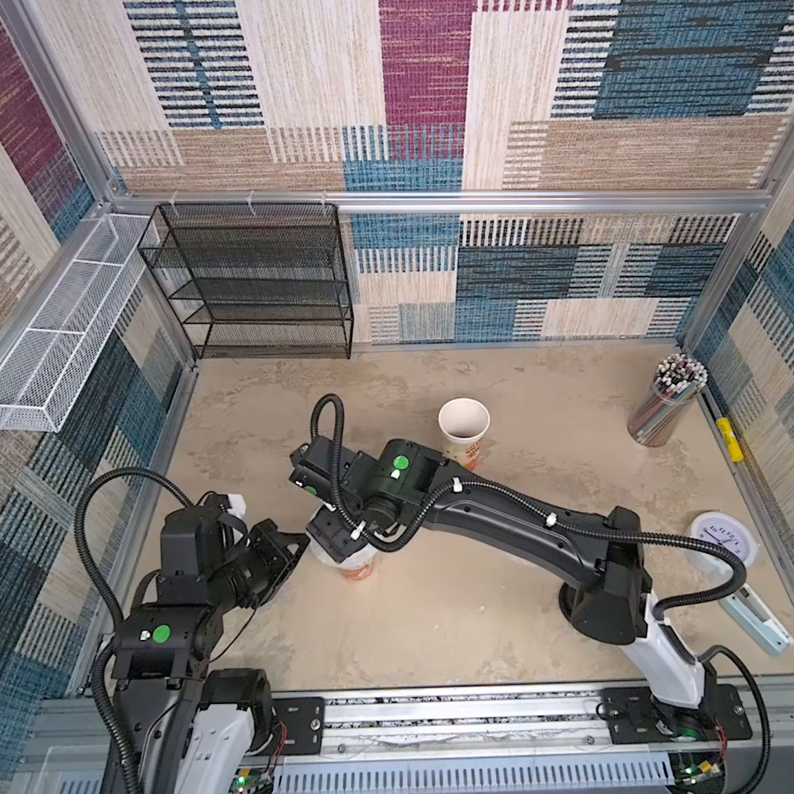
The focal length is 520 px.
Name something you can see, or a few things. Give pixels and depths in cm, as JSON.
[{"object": "black wire shelf rack", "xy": [244, 280], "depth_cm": 112.5}]
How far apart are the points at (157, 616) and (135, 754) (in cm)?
11.0
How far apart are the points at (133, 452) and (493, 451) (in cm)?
71.8
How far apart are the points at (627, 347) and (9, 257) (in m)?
1.19
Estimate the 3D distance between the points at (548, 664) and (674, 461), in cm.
47.5
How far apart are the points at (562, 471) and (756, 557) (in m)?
0.34
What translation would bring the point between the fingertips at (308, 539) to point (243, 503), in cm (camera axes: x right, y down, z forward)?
-8.0, -5.8, -3.2
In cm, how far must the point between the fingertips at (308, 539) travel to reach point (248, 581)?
13.7
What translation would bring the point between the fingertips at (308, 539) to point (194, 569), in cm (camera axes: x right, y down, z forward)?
-7.2, -2.6, -20.5
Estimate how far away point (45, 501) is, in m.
0.80
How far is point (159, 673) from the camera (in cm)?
46.9
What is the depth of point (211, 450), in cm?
106.1
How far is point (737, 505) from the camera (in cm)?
97.7
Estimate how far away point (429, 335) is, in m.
1.25
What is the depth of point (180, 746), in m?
0.47
